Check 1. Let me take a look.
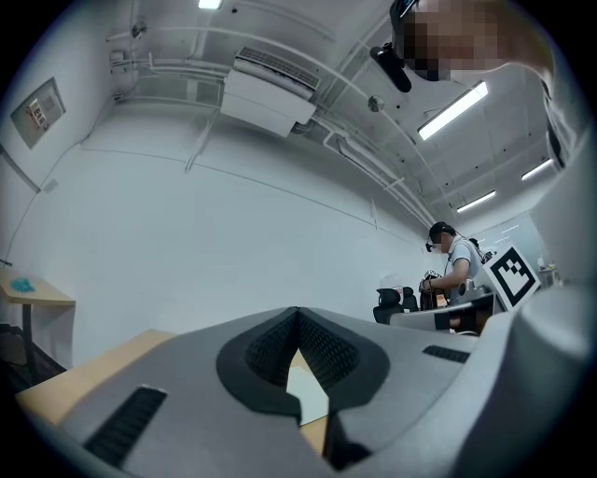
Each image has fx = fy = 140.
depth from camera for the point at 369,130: 1.99 metres.
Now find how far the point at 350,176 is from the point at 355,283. 1.81 metres.
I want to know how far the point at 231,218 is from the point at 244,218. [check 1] 0.11 metres.
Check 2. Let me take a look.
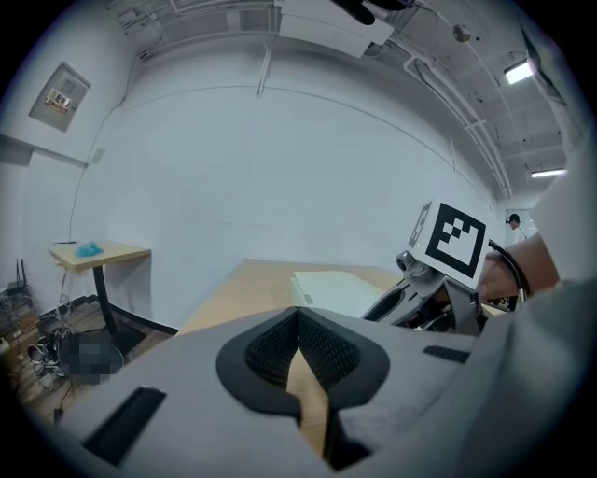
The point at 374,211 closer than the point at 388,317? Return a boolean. False
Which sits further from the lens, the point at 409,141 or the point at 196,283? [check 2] The point at 409,141.
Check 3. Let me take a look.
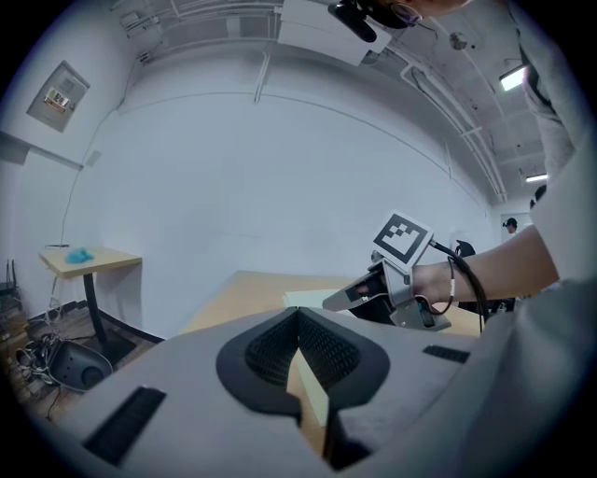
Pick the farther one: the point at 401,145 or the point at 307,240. The point at 401,145.
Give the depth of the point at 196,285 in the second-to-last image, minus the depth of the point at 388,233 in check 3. 0.67 metres.
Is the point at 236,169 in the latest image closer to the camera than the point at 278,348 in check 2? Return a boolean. False
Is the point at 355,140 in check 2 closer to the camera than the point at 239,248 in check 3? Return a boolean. False
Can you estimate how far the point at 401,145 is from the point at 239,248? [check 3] 1.82 metres.
